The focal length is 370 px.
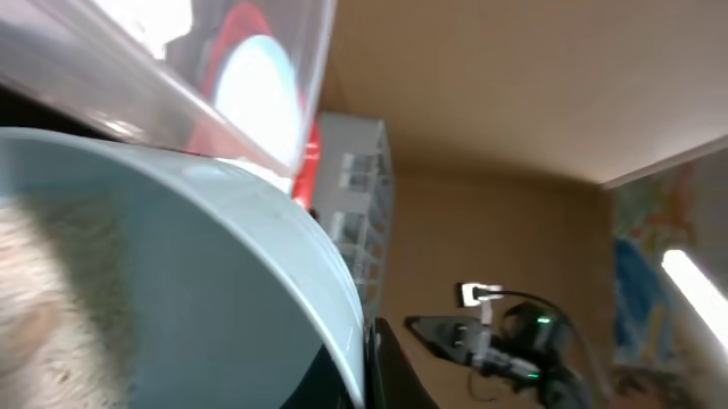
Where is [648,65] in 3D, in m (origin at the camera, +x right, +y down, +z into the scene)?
(0.421, -0.209, 0.541)

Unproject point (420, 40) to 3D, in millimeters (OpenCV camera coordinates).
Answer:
(84, -251, 558)

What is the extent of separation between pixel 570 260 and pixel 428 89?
29.57 inches

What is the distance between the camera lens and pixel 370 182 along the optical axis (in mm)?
566

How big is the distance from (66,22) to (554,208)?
122.0 cm

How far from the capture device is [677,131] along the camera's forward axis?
28.36 inches

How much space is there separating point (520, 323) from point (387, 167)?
0.47 metres

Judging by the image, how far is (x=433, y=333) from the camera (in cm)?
53.8

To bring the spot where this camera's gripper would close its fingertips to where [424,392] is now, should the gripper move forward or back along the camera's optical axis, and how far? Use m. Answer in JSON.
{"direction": "back", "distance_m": 0.036}

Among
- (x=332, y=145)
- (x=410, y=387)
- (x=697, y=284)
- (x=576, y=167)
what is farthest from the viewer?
(x=697, y=284)

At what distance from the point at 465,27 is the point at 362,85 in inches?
9.49

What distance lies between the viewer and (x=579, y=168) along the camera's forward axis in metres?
0.96

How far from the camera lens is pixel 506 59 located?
577 millimetres

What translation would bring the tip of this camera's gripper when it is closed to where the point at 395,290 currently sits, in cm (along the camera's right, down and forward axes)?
(9.7, 23.2, 106.5)

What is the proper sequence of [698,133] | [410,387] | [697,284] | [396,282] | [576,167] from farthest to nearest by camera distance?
[697,284], [396,282], [576,167], [698,133], [410,387]

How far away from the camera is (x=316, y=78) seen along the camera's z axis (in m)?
0.23

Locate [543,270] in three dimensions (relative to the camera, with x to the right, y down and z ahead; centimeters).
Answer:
(53.8, 19.7, 110.8)

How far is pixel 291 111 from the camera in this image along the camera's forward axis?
0.727ft

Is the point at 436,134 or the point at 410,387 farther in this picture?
the point at 436,134

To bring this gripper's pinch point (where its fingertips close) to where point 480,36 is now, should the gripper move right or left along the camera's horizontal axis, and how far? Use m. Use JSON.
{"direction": "right", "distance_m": 0.169}

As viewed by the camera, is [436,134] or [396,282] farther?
[396,282]

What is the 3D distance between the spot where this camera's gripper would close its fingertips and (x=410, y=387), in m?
0.04

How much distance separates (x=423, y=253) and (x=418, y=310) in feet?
0.58

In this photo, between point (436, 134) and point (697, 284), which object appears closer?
point (436, 134)

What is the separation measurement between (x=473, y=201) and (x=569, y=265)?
33.6cm

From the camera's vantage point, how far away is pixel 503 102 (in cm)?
69.8

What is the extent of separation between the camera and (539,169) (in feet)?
3.28
